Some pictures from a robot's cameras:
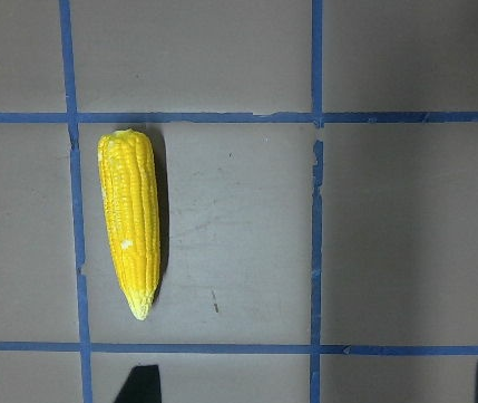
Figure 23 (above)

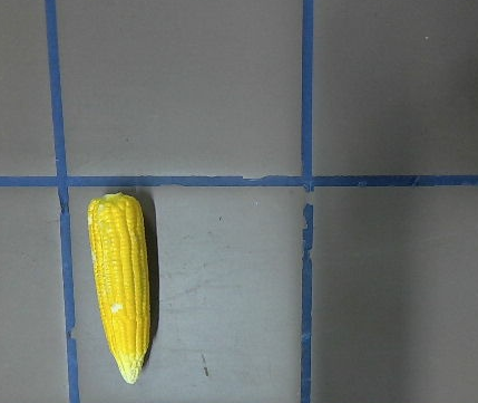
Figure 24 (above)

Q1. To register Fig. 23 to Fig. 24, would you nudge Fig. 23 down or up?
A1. down

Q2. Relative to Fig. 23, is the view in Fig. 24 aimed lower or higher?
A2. higher

